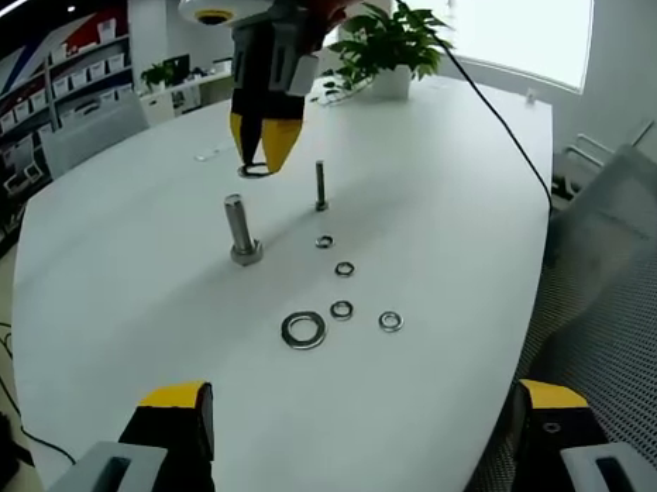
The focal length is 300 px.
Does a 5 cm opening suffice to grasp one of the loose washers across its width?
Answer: yes
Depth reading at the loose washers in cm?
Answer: 22.6 cm
